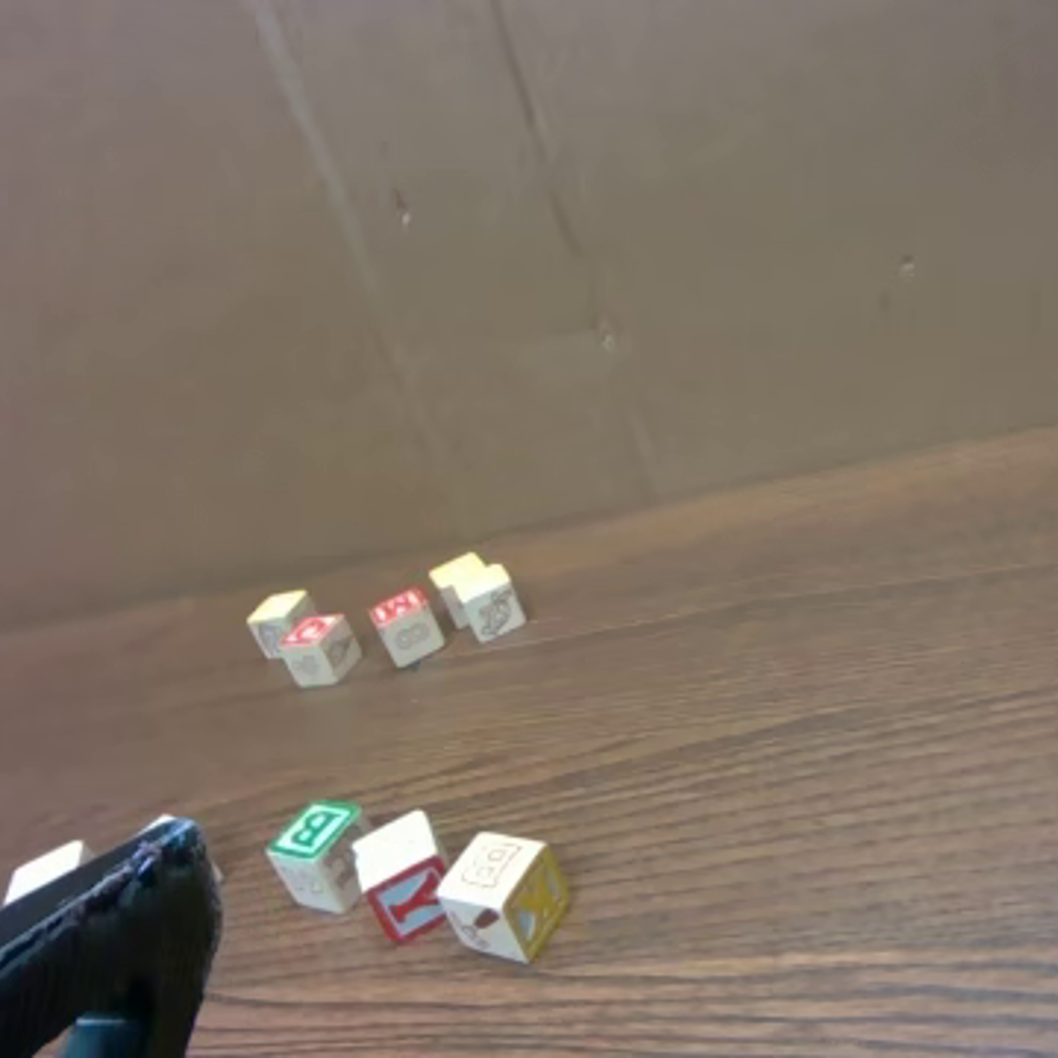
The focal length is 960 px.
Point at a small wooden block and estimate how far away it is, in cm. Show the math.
Position in the image: (395, 853)
Edges: (383, 826), (424, 930)
Size in the image = √((424 - 383)² + (930 - 826)²) = 112 px
True size ≈ 4.2 cm
Distance from the camera = focal length · true size / size in the image = 960 · 4.2 / 112 = 36.0 cm
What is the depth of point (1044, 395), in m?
0.580
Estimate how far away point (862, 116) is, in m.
0.527
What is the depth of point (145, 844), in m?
0.085
